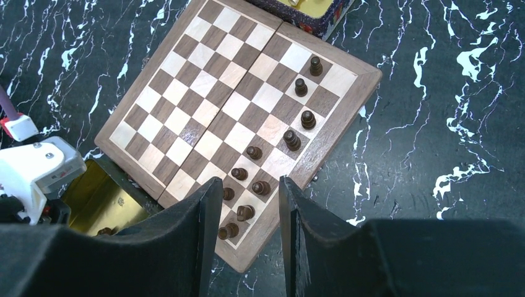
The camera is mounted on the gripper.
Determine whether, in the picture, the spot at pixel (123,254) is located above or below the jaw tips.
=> below
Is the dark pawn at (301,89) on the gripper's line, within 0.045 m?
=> no
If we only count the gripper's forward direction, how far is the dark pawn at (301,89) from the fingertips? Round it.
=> 17 cm
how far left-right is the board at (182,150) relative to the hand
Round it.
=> left: 9 cm
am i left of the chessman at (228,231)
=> no
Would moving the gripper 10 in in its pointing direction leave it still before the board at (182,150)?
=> no
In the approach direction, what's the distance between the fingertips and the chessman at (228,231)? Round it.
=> 4 cm
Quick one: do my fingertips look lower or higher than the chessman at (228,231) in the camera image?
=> higher
